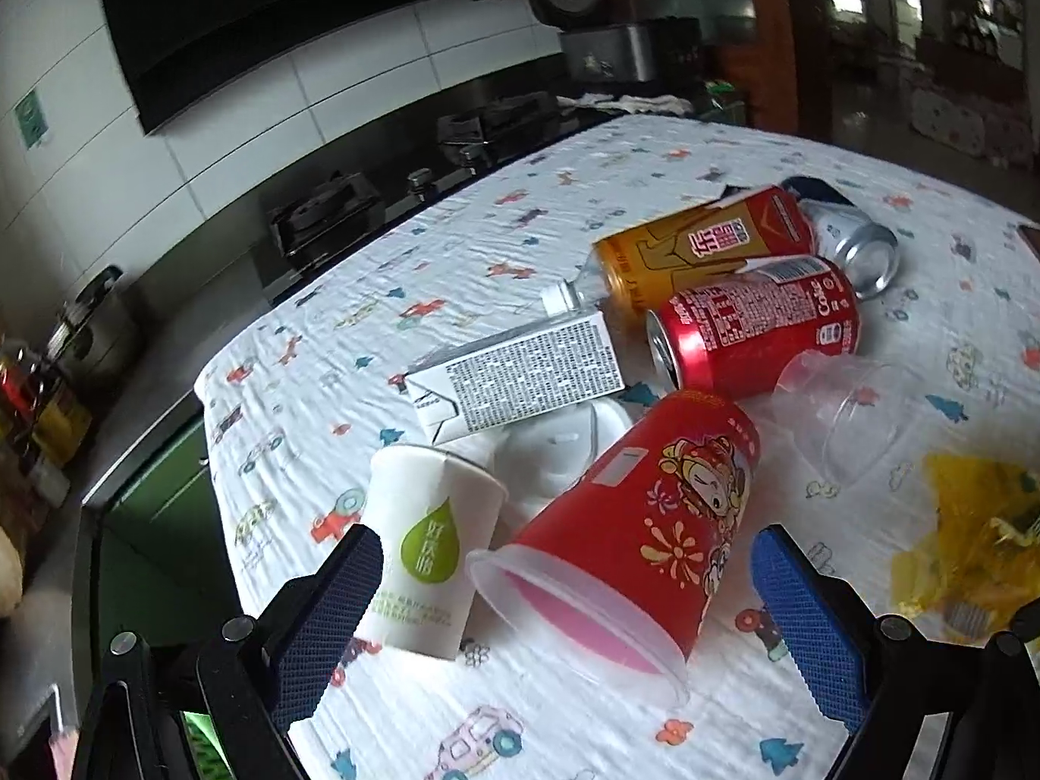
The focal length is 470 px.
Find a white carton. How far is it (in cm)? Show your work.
Position in the image: (522, 383)
Opposite edges: (414, 404), (612, 346)
Size in pixels = √((612 − 414)² + (404 − 346)²) = 206 px
Actual size ≈ 10.5 cm
Depth = focal length × actual size ÷ size in pixels = 470 × 10.5 ÷ 206 = 24.0 cm
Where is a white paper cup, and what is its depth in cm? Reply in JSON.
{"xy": [431, 546], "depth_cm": 17.2}
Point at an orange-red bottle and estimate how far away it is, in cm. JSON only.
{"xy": [708, 243], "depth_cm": 26.4}
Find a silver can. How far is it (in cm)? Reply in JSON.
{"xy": [855, 250], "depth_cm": 24.8}
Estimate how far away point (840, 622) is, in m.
0.07
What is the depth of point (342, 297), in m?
0.47
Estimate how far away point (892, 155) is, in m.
2.27
